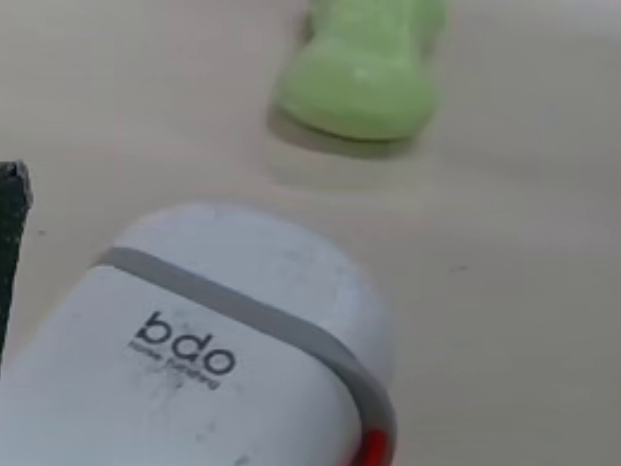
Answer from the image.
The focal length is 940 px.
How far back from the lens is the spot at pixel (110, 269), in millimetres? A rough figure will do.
202 millimetres
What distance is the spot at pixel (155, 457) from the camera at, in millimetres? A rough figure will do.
168 millimetres
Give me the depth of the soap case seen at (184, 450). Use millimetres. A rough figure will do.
170 millimetres
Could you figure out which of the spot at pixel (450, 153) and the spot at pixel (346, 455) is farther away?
The spot at pixel (450, 153)
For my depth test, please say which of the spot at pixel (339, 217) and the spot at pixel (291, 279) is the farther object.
The spot at pixel (339, 217)
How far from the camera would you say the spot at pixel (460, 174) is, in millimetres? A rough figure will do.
313 millimetres
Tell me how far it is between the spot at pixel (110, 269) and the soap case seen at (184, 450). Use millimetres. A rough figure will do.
49 millimetres
